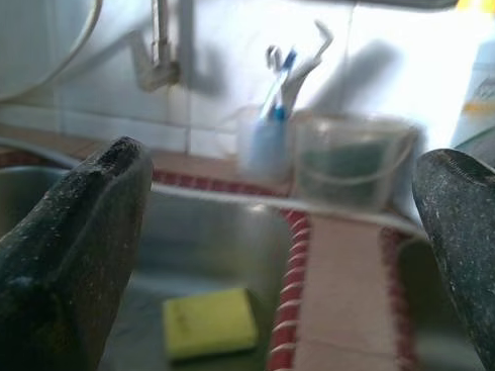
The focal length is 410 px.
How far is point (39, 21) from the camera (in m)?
0.536
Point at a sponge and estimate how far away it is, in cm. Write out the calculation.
Location: (209, 323)
Endpoints: (164, 331), (253, 317)
Size in the image = sqrt((253 - 164)**2 + (331 - 317)**2) = 90 px
Real size ~ 9.7 cm
Distance = focal length * real size / size in the image = 410 * 9.7 / 90 = 44.2 cm
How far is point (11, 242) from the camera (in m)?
0.060
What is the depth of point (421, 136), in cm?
40.0
